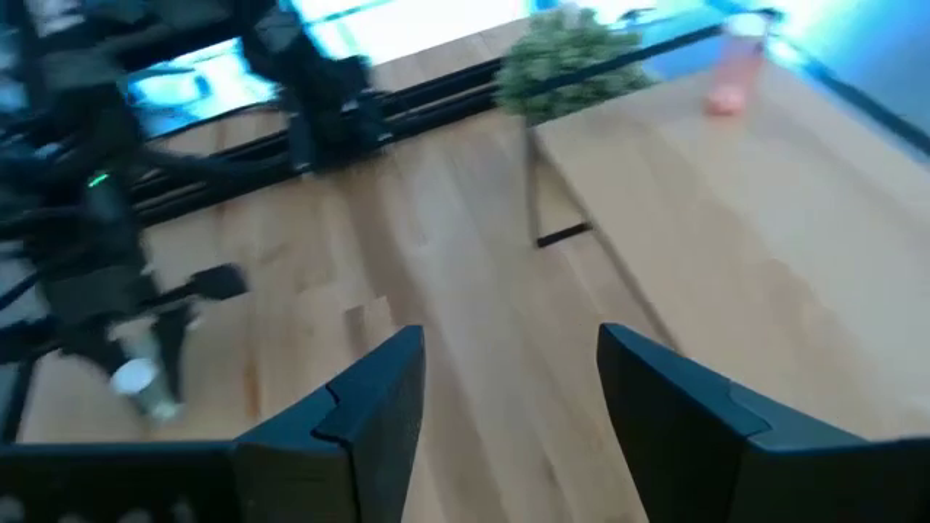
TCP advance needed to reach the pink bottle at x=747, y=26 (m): 0.230
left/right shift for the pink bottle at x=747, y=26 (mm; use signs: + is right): +160
